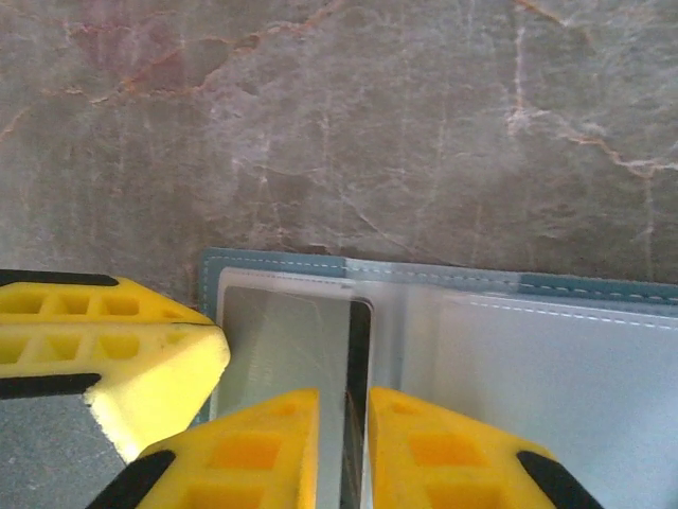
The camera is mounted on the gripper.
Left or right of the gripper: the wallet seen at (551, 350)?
Hmm, right.
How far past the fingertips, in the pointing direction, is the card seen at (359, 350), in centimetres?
Approx. 1.9 cm.
